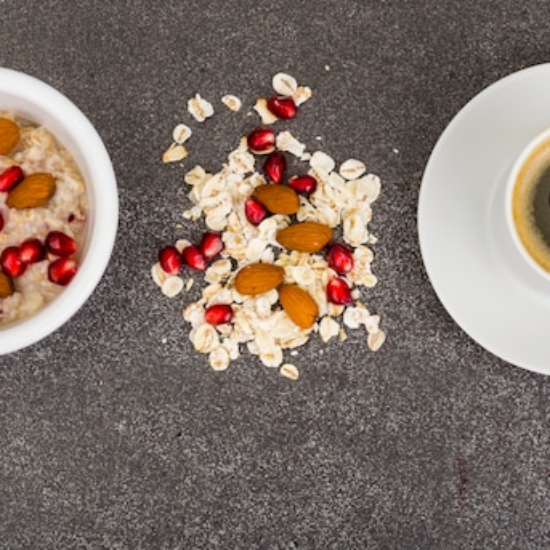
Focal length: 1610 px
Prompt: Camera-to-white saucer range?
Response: 70.5 centimetres

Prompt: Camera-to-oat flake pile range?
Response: 75.2 centimetres

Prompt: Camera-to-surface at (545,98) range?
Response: 71.4 centimetres

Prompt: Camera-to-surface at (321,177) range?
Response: 75.1 centimetres

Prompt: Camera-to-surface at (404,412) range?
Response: 75.2 centimetres

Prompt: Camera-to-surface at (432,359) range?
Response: 75.2 centimetres

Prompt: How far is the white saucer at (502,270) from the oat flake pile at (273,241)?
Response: 11.1 centimetres

